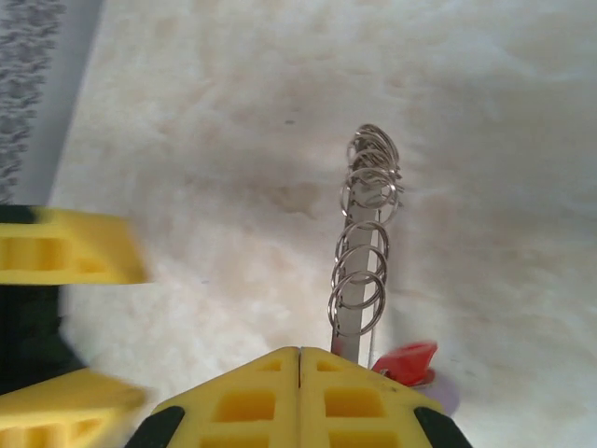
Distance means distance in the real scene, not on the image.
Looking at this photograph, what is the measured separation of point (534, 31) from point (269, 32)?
0.22m

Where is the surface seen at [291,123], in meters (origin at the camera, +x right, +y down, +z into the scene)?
(-0.006, -0.088, 0.308)

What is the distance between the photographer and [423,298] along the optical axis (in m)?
0.22

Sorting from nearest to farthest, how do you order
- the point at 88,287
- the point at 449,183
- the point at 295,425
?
the point at 295,425 → the point at 449,183 → the point at 88,287

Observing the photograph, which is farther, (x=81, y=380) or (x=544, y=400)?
(x=544, y=400)

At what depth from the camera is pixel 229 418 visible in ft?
0.24

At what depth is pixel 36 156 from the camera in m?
0.64

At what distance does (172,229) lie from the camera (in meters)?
0.39

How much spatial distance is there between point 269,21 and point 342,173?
180 mm

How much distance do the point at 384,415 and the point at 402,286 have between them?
0.18 m

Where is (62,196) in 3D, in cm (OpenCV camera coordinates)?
(-38.0, -5.1, 58.4)

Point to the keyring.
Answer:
(365, 202)

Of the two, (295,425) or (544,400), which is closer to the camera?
(295,425)

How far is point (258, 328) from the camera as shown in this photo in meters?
0.30

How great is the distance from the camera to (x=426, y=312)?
221 millimetres

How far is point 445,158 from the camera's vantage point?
22.7 cm

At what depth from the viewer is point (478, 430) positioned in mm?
196

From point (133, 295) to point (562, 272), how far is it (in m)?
0.40
